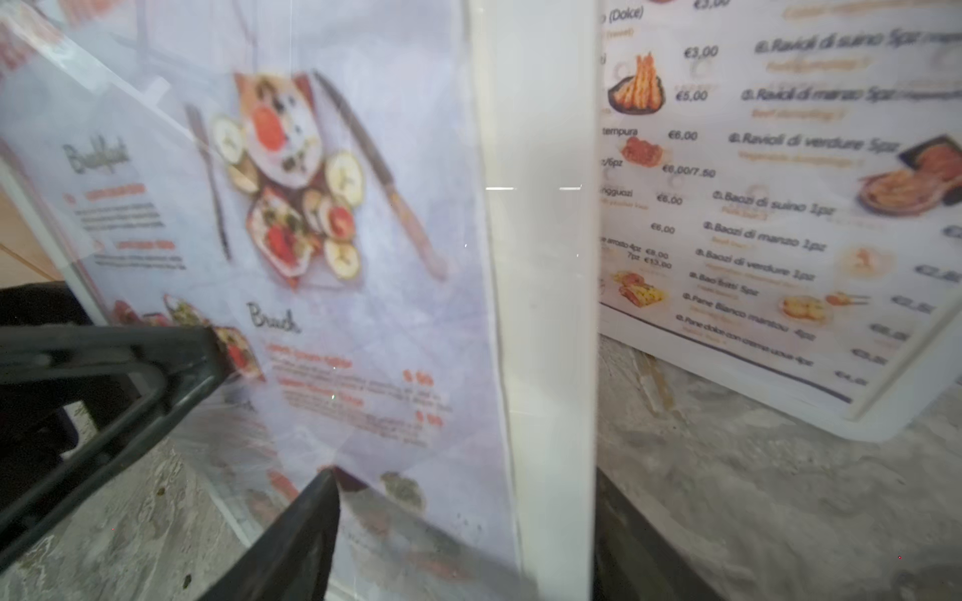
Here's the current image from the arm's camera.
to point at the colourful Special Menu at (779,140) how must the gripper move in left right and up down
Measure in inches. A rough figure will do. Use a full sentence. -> Aiming the tool tip at the colourful Special Menu at (779,140) without moving forward requires 4 in right and 3 in up.
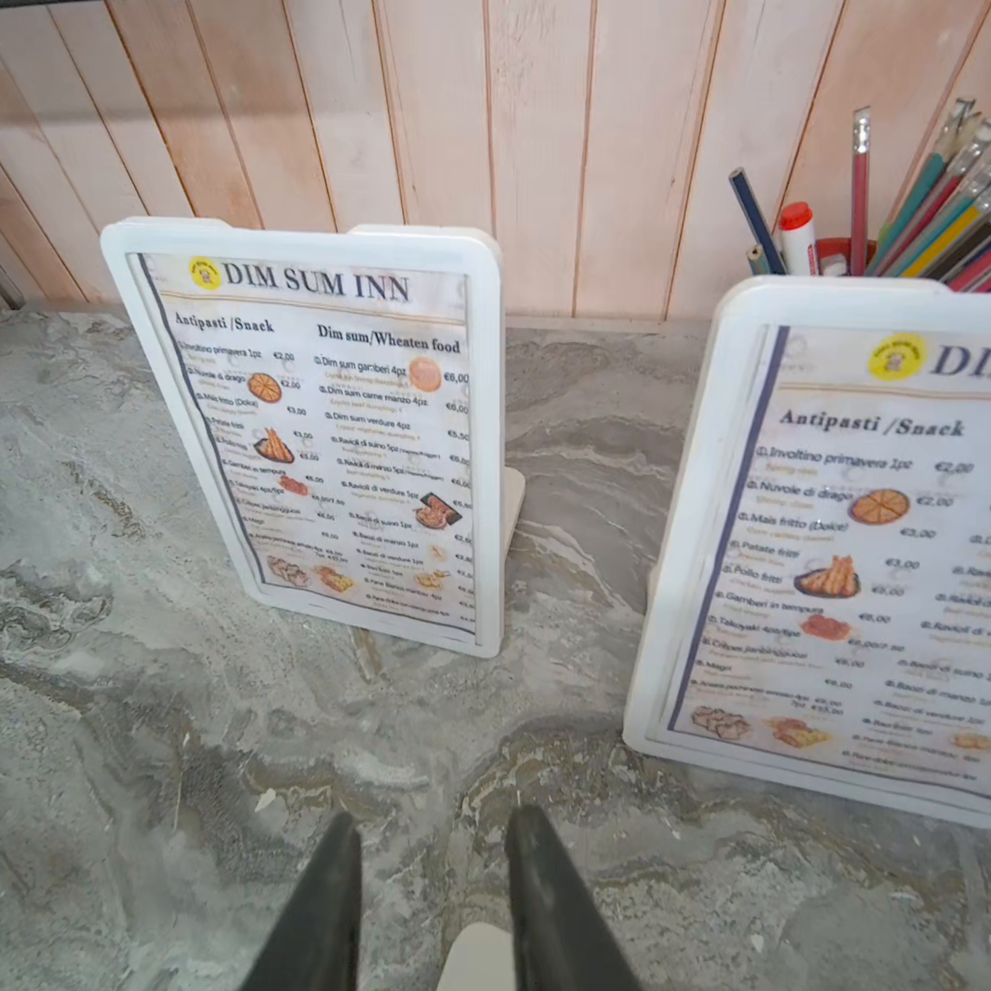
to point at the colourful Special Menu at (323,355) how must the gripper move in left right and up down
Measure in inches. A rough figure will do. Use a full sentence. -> Aiming the tool tip at the colourful Special Menu at (323,355) without moving forward requires 2 in left and 1 in up.
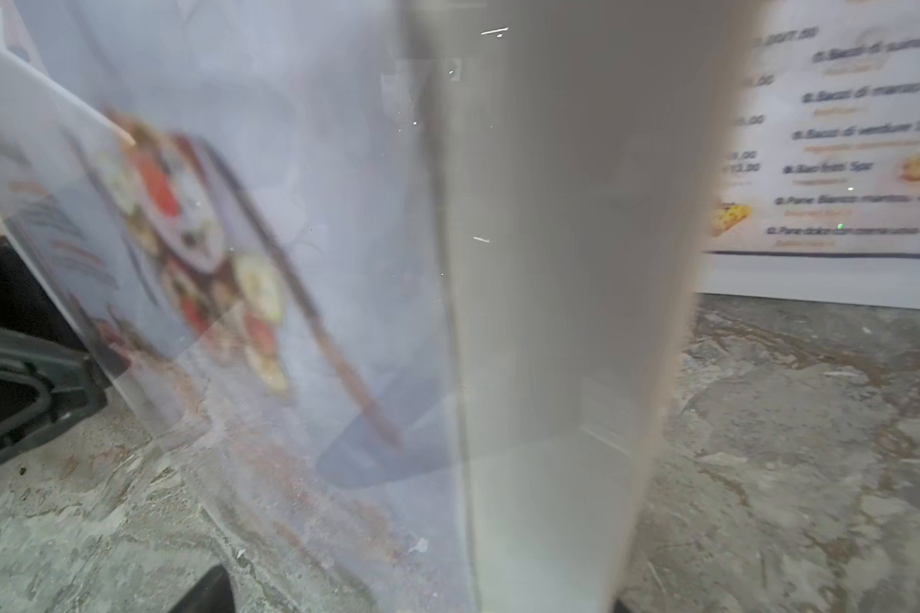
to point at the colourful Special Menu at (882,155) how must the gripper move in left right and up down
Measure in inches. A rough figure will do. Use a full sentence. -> Aiming the tool tip at the colourful Special Menu at (882,155) without moving forward requires 7 in right and 3 in up.
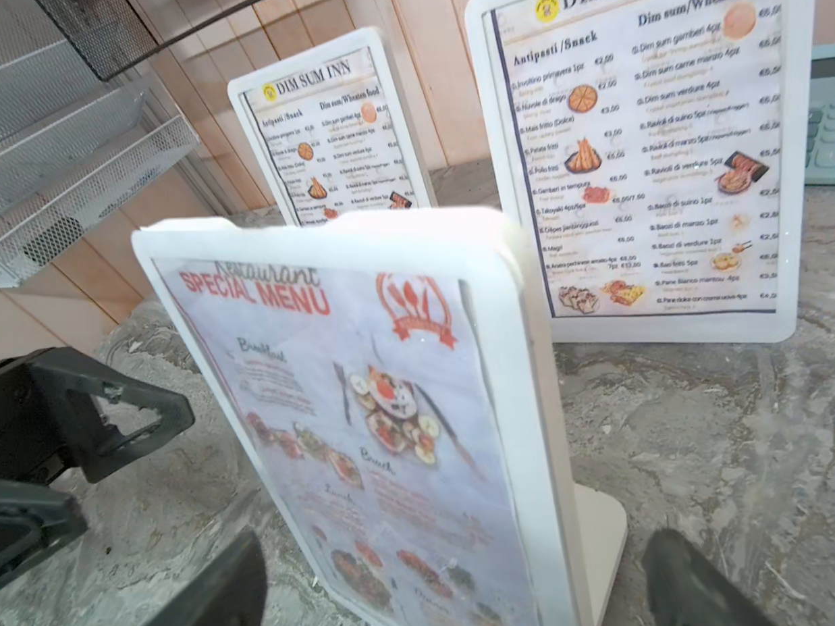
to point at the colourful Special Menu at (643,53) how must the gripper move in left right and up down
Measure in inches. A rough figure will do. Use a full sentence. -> Aiming the tool tip at the colourful Special Menu at (643,53) without moving forward requires 4 in right and 4 in up.
